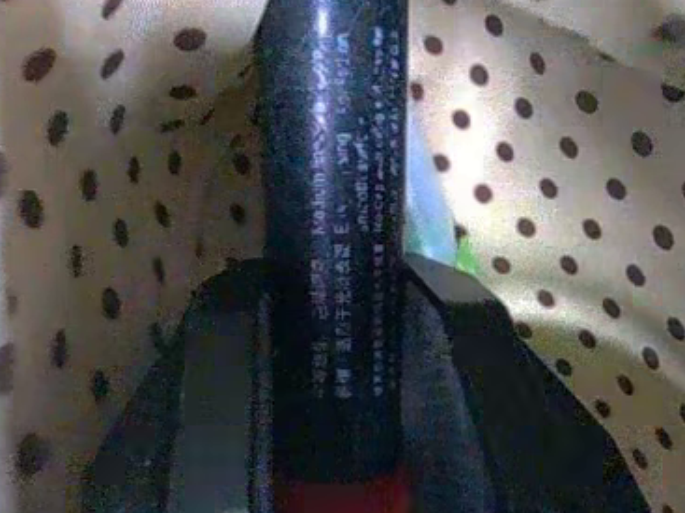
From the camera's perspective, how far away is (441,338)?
0.081m

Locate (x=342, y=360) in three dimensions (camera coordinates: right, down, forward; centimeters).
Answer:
(0.0, 1.3, 9.0)

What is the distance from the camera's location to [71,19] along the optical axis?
0.069m

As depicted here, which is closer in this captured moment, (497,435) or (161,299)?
(497,435)

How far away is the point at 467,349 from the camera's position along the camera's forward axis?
7.8 centimetres

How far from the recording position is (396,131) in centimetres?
8.9

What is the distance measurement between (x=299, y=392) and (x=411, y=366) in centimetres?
1.4

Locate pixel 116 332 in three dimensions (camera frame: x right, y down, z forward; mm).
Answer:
(-28, 9, 90)

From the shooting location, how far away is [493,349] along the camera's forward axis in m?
0.078

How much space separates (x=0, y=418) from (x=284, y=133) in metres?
0.043

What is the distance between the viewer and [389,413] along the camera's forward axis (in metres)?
0.094

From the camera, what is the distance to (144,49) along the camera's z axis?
0.276 feet

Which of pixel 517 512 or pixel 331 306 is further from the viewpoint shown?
pixel 331 306

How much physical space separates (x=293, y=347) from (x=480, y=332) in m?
0.023

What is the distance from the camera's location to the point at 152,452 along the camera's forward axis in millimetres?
64

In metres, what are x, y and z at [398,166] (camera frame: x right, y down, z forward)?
(0.007, -0.011, 0.091)

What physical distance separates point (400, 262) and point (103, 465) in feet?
0.147

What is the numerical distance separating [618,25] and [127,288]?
6.5 cm

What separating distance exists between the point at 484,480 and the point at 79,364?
44mm

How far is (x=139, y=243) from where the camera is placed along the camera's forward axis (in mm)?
97
